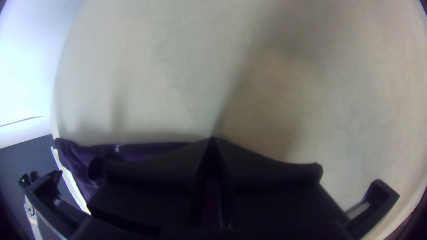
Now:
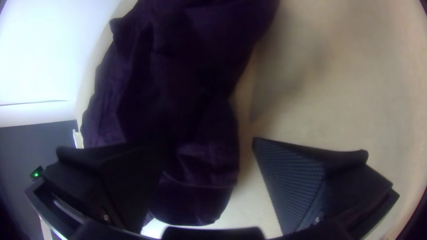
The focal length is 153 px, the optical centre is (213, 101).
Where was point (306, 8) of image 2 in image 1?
[243, 24]
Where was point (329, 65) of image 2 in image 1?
[270, 102]
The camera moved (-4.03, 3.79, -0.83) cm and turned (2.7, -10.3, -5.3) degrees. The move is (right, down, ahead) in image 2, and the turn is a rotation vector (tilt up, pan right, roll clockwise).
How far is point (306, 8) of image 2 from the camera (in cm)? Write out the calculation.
Match in image 1: (243, 24)
Lens distortion: too large to triangulate
Estimated depth ≈ 9.7 cm
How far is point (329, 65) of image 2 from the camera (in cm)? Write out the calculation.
Match in image 1: (270, 102)
Lens distortion: too large to triangulate
Estimated depth ≈ 9.4 cm
